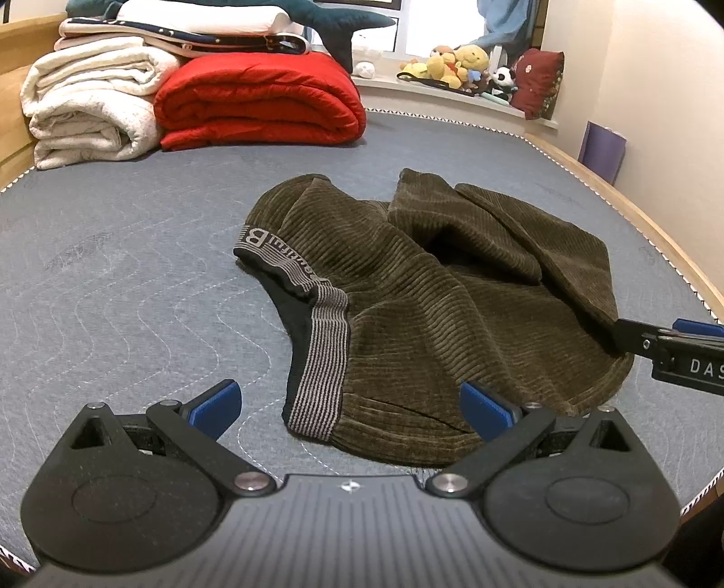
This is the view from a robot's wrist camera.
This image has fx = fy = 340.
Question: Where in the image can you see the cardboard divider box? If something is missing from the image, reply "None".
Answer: None

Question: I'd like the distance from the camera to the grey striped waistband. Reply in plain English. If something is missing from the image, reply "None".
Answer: The range from the camera to the grey striped waistband is 0.301 m.

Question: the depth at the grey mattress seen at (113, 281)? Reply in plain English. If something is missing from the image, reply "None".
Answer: The range from the camera to the grey mattress seen at (113, 281) is 0.383 m.

